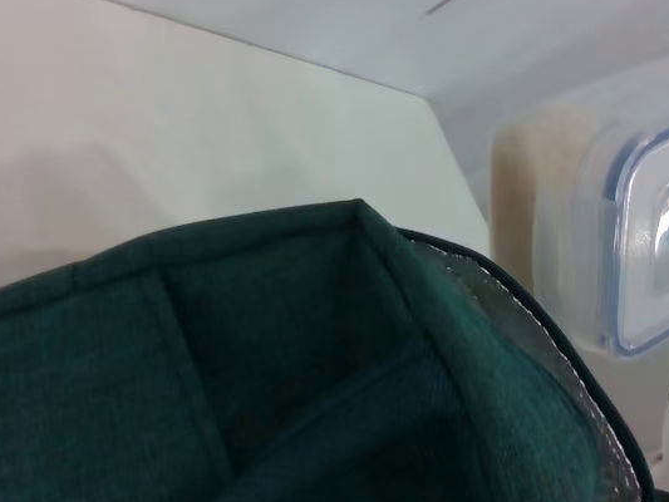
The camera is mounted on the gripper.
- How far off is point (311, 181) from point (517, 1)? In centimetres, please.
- 31.8 cm
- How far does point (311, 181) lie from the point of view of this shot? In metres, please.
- 0.640 m
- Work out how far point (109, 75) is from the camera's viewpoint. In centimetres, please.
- 48.2 cm
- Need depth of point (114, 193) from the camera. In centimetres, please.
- 44.0 cm
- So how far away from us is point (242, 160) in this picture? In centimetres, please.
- 56.7 cm
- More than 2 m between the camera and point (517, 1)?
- no
